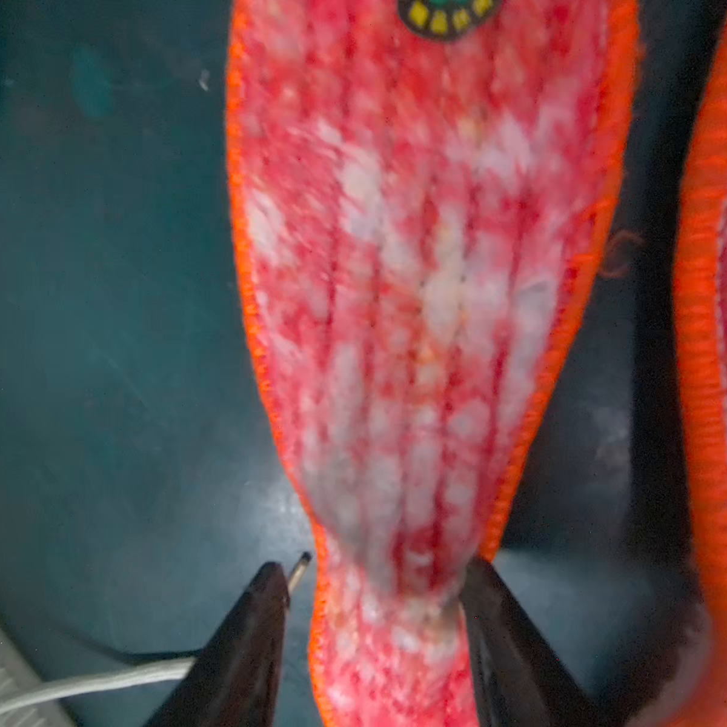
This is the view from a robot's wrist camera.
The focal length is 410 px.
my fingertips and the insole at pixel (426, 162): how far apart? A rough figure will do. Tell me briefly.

I'd put it at 9 cm.

